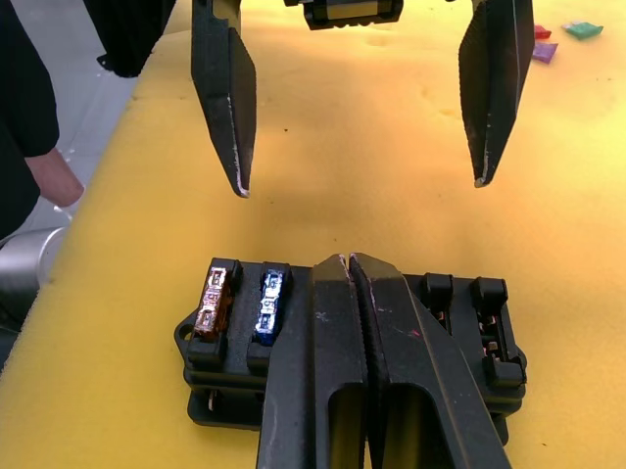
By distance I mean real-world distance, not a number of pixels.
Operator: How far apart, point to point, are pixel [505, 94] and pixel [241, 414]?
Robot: Around 4.8 inches.
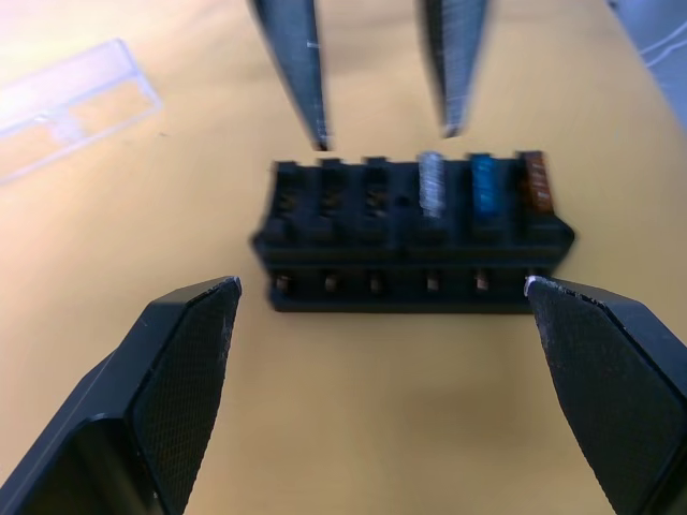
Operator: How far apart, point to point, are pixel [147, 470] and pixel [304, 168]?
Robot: Around 4.0 inches.
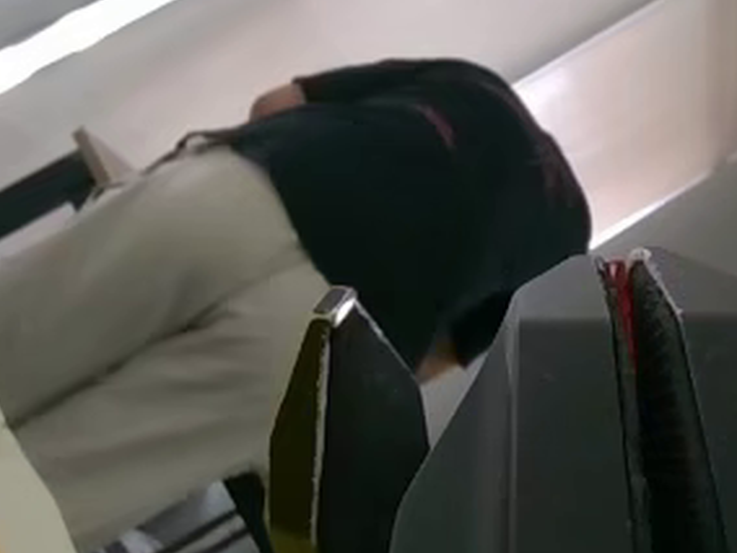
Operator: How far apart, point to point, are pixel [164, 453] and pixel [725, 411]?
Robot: Around 39.5 inches.
